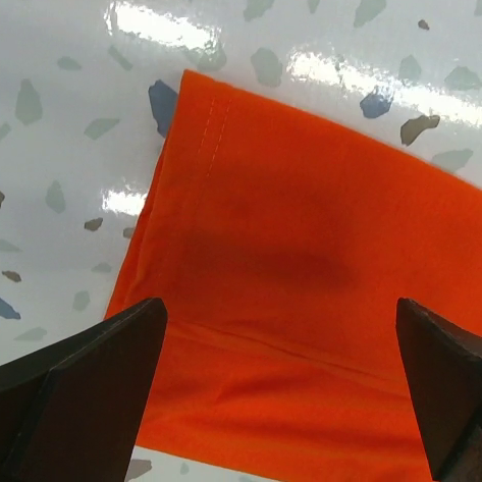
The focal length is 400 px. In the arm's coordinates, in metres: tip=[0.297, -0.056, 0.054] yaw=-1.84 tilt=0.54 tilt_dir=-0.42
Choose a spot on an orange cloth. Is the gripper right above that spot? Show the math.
Orange cloth: at (286, 229)
Going straight down, the gripper lands at: (274, 268)
Gap right in the picture: about 0.005 m
Gap up in the picture: about 0.018 m
Picture right, in the arm's axes = (cos(yaw), sin(yaw)) = (cos(-1.84), sin(-1.84)) = (-0.266, -0.964)
Picture up, in the arm's axes = (-sin(yaw), cos(yaw)) = (0.964, -0.266)
Move = gap right * picture right + gap up * picture up = 0.005 * (-0.266, -0.964) + 0.018 * (0.964, -0.266) = (0.016, -0.010) m
Target = tip + move = (0.297, -0.056) + (0.016, -0.010) = (0.313, -0.066) m
Length of the move = sqrt(0.016^2 + (-0.010)^2) = 0.019 m
Lined up (within 0.02 m)? 0.019 < 0.02, so yes
